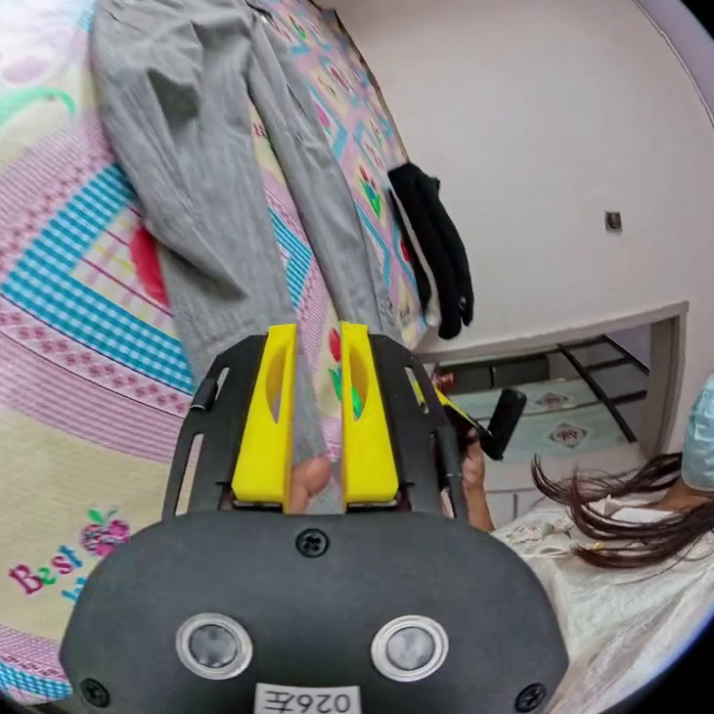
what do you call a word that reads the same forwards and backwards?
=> it's called a palindrome, like 'level'.
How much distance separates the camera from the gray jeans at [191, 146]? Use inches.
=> 7 inches
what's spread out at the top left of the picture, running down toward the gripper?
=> a pair of gray pants
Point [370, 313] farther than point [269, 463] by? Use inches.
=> 15 inches
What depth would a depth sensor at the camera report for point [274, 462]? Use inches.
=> 3 inches
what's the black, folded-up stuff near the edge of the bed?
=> folded clothing
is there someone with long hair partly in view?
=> yes, on the right side
